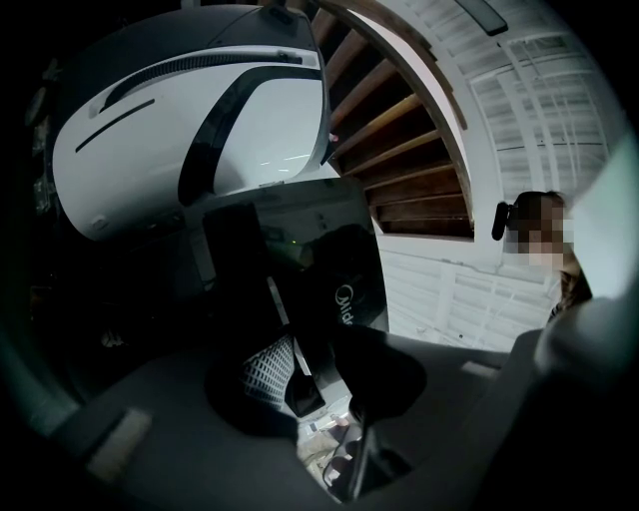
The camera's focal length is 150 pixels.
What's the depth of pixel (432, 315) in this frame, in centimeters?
186.1
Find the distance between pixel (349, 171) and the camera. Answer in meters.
1.601
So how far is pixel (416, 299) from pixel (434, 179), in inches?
72.8
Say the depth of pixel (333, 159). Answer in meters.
1.652
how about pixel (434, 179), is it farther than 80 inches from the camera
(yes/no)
No
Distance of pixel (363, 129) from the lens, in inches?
40.8
